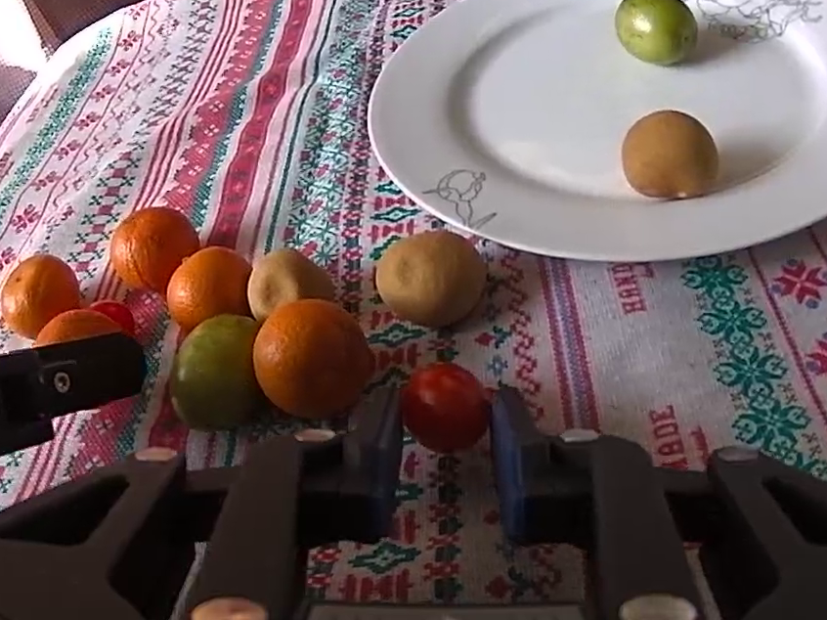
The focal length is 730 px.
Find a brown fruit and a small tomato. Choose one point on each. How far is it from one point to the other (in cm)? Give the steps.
Brown fruit: at (669, 154), depth: about 20.6 cm
Small tomato: at (444, 406), depth: about 13.8 cm
Gap in the image plane: about 8.7 cm
Depth gap = 20.6 - 13.8 = 6.8 cm
Total distance = sqrt(gap in the image plane^2 + depth gap^2) = sqrt(8.7^2 + 6.8^2) = 11.0 cm
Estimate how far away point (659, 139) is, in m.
0.208
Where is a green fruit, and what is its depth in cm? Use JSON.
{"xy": [655, 25], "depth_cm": 26.4}
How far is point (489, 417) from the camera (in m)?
0.139
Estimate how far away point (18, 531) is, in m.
0.067
